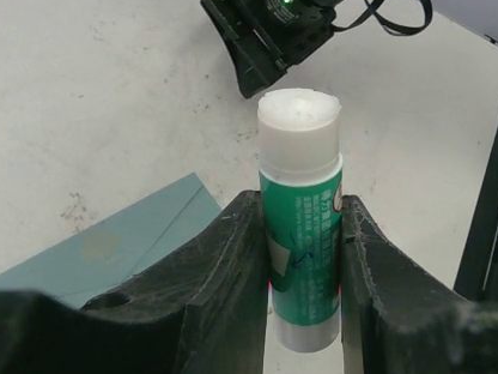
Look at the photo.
- The glue stick at (299, 152) width? Answer in centimeters.
- I'd estimate 1.7 centimeters.
